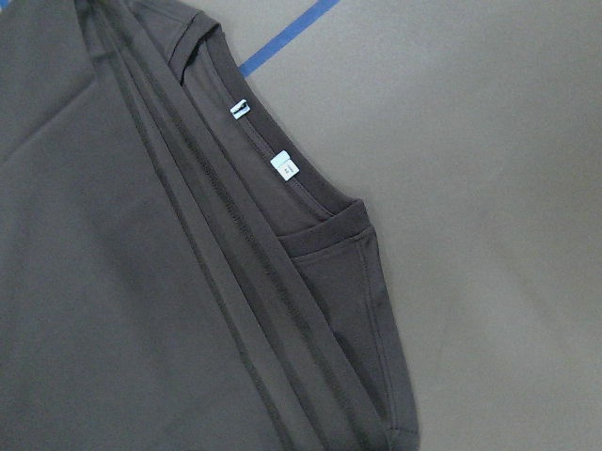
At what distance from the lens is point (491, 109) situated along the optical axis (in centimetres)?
27.1

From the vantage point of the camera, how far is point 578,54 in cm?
25.7

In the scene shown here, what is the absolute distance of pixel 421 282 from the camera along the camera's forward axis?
0.925ft

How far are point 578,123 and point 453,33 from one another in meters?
0.094

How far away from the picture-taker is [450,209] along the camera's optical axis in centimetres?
27.7

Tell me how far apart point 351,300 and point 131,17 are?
0.912 feet

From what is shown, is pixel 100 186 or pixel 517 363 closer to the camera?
pixel 517 363

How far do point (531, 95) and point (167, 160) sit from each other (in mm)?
255

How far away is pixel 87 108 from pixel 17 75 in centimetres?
8.3

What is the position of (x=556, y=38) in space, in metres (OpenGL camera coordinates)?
(0.153, 0.111, -0.260)

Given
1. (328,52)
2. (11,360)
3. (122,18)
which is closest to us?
(328,52)

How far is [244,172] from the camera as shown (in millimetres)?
316

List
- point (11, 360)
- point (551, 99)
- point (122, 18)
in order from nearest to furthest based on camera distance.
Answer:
point (551, 99)
point (122, 18)
point (11, 360)

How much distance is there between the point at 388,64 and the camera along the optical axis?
0.286m

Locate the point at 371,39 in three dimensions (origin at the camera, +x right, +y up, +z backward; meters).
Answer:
(0.046, 0.123, -0.290)

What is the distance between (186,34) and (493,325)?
0.297 metres

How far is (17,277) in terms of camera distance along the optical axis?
37.9cm

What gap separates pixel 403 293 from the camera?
0.935ft

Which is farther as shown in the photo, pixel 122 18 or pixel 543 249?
pixel 122 18

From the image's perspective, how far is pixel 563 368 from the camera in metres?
0.259

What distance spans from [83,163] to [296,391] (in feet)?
0.817

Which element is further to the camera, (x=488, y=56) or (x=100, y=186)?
(x=100, y=186)

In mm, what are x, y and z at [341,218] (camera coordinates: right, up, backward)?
(27, 4, -295)
